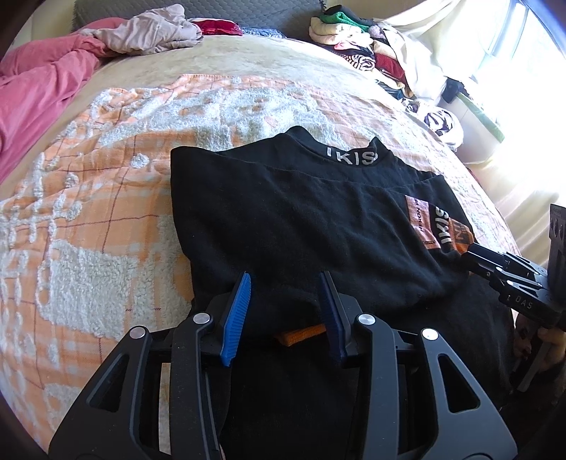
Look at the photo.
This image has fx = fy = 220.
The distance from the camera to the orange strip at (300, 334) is 4.6 inches.
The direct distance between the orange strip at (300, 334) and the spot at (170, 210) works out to 5.5 inches.
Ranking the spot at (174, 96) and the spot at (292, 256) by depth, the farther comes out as the spot at (174, 96).
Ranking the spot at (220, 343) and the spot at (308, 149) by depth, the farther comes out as the spot at (308, 149).
